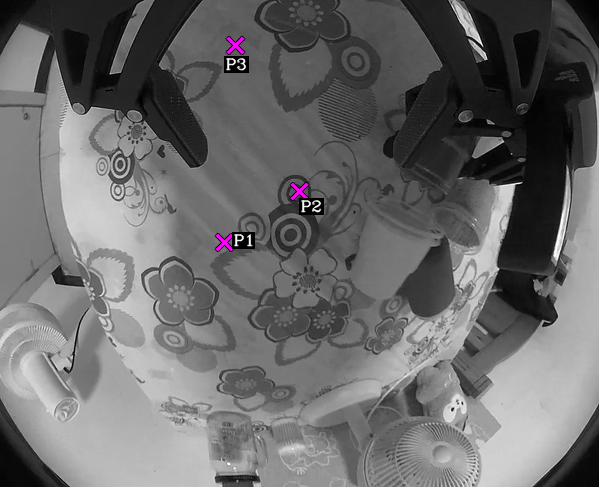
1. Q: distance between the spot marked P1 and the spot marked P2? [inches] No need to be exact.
3 in.
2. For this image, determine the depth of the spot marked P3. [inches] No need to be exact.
5 in.
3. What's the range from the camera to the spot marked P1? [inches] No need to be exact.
8 in.
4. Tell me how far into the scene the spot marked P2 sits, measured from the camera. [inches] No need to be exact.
8 in.
